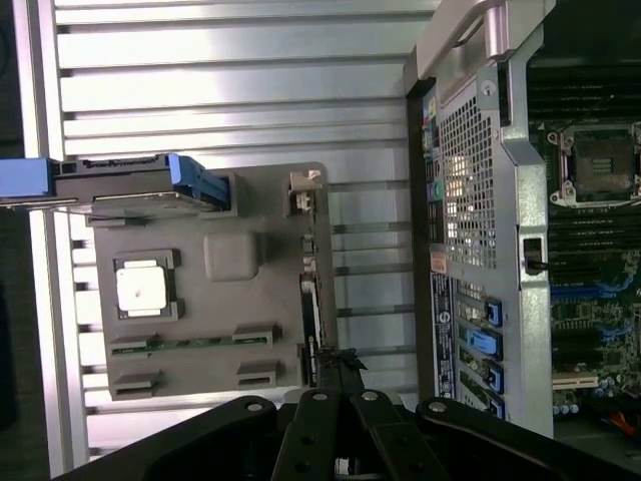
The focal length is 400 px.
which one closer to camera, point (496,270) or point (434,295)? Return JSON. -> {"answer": "point (496,270)"}
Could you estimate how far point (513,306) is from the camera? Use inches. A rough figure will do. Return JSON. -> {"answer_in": 9}
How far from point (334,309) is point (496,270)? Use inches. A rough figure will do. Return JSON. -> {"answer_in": 7}
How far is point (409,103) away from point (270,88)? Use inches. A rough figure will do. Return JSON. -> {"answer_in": 5}
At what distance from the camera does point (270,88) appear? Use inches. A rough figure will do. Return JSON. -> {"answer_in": 15}
